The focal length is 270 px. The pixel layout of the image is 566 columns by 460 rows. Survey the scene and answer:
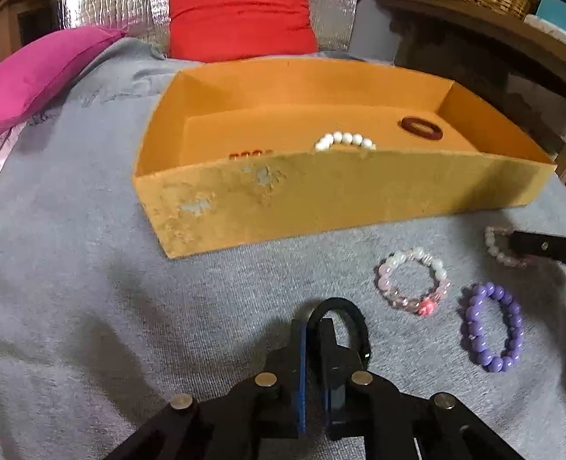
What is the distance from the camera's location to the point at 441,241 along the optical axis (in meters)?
0.168

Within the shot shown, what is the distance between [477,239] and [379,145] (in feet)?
0.414

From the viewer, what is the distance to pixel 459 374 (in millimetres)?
107

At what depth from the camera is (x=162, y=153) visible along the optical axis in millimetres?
173

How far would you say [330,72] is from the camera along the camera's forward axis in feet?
0.884

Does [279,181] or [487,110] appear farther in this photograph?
[487,110]

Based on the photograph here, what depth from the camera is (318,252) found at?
0.525ft

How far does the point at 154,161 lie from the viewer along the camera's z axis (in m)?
0.147

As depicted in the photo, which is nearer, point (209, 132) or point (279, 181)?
point (279, 181)

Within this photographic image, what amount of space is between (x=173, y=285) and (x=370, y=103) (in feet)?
1.018

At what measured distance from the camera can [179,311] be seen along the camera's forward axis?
0.448 ft

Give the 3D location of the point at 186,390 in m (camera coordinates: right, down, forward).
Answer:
(-0.049, 0.076, 0.109)

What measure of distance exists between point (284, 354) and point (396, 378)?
0.065 m

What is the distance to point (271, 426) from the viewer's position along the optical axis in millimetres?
62

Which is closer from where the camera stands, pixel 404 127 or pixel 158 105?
pixel 158 105

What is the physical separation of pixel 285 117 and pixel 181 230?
0.190 m

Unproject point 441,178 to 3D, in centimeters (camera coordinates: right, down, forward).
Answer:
(10.1, -3.6, 15.0)
